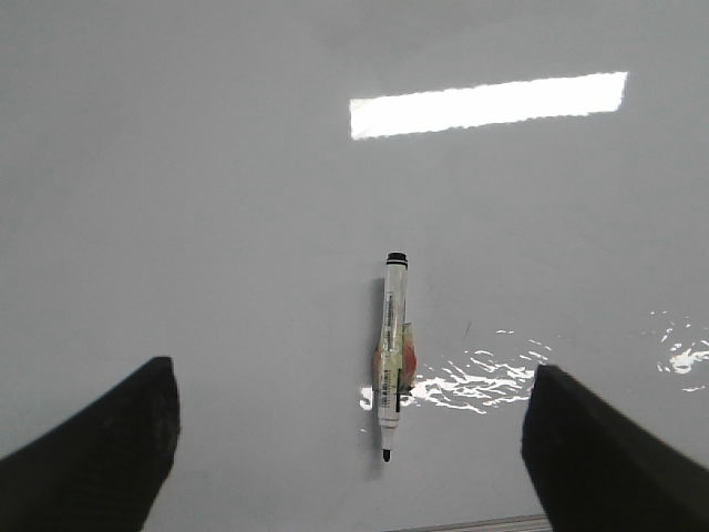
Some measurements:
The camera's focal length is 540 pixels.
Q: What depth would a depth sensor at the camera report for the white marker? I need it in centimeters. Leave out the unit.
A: 37.1
